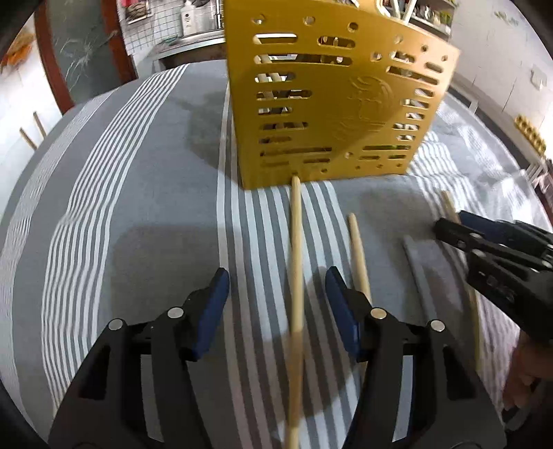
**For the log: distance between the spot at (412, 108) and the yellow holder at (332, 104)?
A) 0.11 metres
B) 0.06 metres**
B) 0.06 metres

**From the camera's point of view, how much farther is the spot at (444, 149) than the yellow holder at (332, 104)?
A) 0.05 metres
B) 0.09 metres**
B) 0.09 metres

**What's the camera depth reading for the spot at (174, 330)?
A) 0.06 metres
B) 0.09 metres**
A) 0.06 metres

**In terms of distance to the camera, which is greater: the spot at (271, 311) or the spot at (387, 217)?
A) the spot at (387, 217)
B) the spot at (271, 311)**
A) the spot at (387, 217)

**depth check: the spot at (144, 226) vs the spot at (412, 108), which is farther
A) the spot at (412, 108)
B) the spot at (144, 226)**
B) the spot at (144, 226)

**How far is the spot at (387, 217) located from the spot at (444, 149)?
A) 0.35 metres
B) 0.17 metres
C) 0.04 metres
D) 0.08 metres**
B) 0.17 metres

